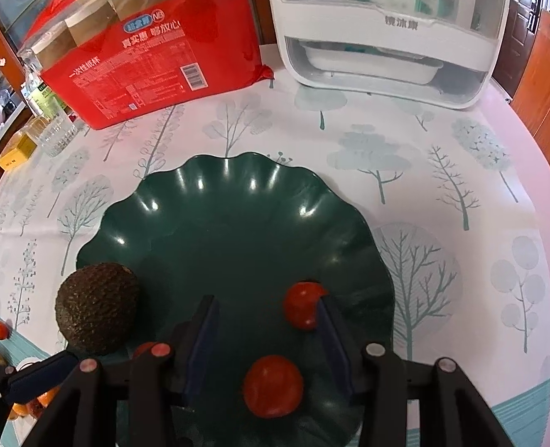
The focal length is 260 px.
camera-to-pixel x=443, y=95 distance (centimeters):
23.1
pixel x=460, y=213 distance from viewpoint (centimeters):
17.3
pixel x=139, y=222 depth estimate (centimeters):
19.1
